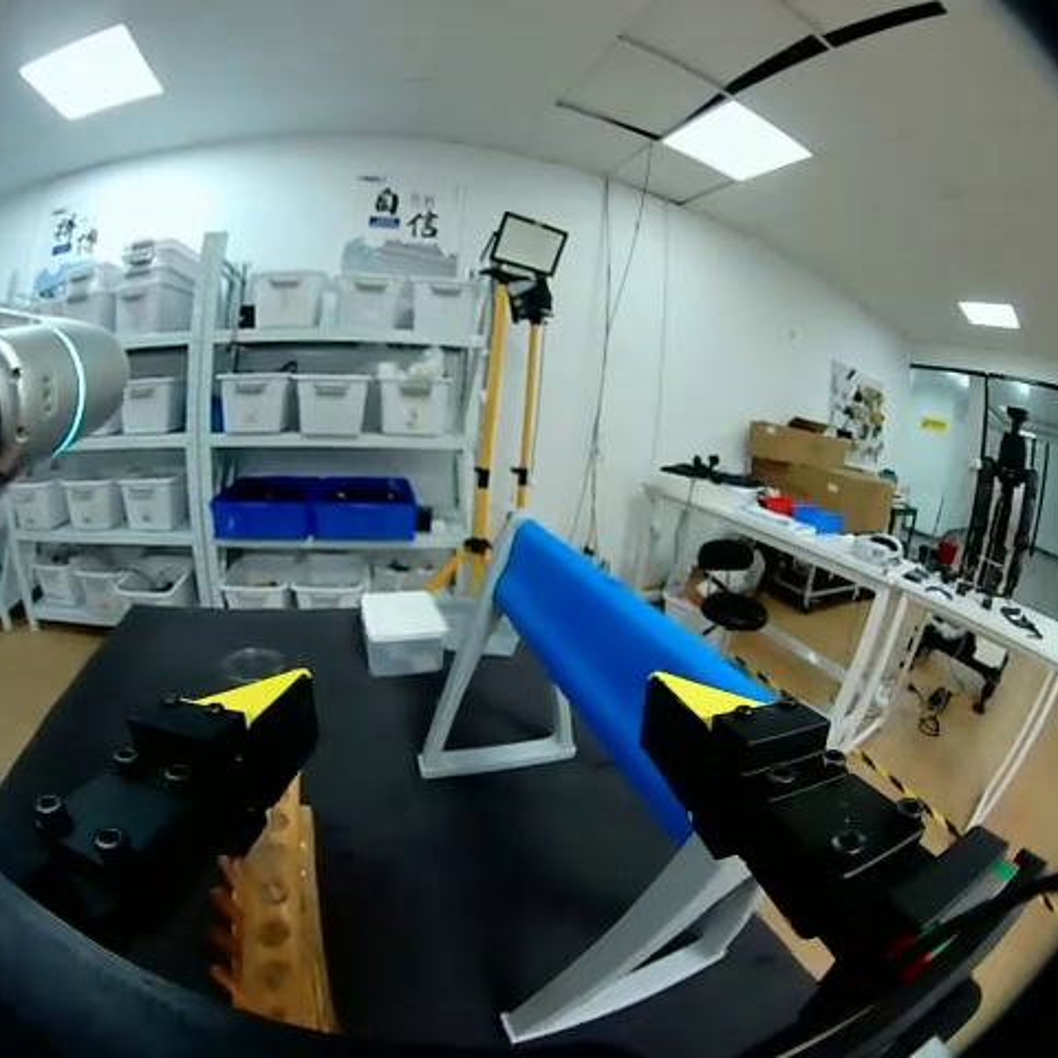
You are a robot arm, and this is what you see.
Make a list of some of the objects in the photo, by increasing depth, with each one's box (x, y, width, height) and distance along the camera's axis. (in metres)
1. white storage bin: [359, 591, 88, 86], 0.576 m
2. white storage bin: [115, 269, 79, 66], 1.381 m
3. white storage bin: [62, 478, 61, 53], 1.516 m
4. white storage bin: [121, 377, 64, 57], 1.530 m
5. white storage bin: [253, 271, 73, 57], 1.544 m
6. white storage bin: [218, 373, 75, 61], 1.582 m
7. white storage bin: [119, 474, 68, 57], 1.619 m
8. white storage bin: [295, 375, 75, 61], 1.633 m
9. blue storage bin: [209, 476, 111, 64], 1.656 m
10. white storage bin: [337, 276, 71, 55], 1.665 m
11. white storage bin: [412, 278, 69, 66], 1.737 m
12. white storage bin: [379, 377, 73, 59], 1.743 m
13. blue storage bin: [313, 476, 104, 66], 1.762 m
14. white storage bin: [117, 558, 81, 50], 1.789 m
15. white storage bin: [220, 553, 80, 58], 1.998 m
16. white plastic box: [293, 553, 75, 58], 2.071 m
17. cardboard box: [754, 458, 141, 75], 2.323 m
18. cardboard box: [749, 421, 100, 48], 2.691 m

